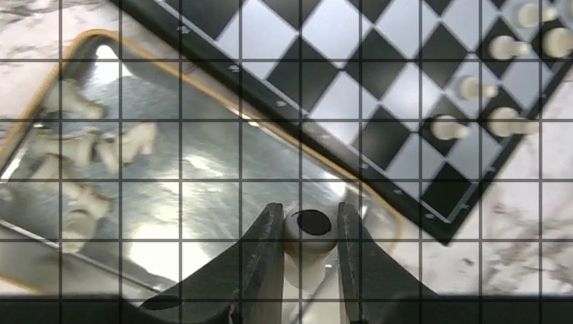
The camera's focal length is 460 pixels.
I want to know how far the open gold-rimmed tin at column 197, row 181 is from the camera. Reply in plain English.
About 27.1 centimeters.
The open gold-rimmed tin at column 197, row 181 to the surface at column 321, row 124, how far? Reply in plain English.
Roughly 7.8 centimeters in a straight line.
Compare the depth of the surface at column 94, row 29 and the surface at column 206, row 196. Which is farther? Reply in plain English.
The surface at column 206, row 196 is farther.
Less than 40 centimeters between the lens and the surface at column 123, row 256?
yes
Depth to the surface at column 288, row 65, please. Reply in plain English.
Roughly 25.4 centimeters.
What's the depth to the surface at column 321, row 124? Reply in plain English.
Roughly 26.8 centimeters.
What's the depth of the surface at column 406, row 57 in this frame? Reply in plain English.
27.1 centimeters, roughly.
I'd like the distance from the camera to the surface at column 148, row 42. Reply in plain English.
The surface at column 148, row 42 sits about 24.9 centimeters away.
